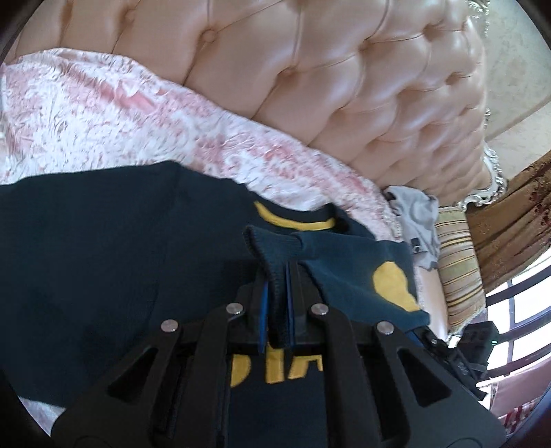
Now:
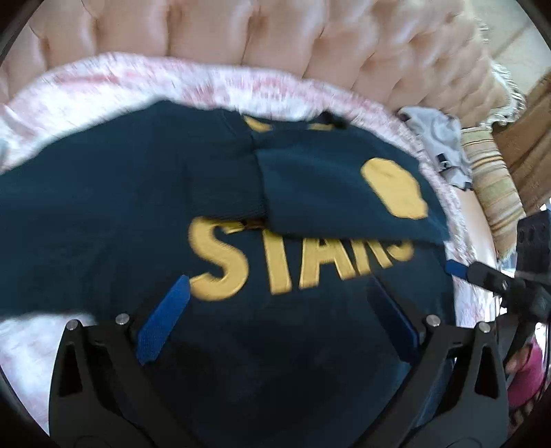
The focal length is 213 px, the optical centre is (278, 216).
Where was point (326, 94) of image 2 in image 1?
[329, 173]
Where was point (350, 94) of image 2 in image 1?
[347, 170]
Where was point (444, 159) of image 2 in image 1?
[418, 243]
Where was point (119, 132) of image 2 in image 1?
[123, 197]
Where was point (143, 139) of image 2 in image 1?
[152, 216]
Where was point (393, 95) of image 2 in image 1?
[385, 174]
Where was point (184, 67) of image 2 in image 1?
[199, 108]
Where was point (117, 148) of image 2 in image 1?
[120, 220]
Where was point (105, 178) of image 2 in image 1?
[106, 258]
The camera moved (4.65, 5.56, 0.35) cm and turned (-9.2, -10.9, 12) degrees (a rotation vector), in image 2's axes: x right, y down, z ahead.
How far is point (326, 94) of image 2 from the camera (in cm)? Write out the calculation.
In image 1: (329, 173)
Lens distortion: too large to triangulate
Depth ≈ 32.7 cm
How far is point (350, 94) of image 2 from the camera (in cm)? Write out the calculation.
In image 1: (347, 170)
Lens distortion: too large to triangulate
Depth ≈ 39.4 cm
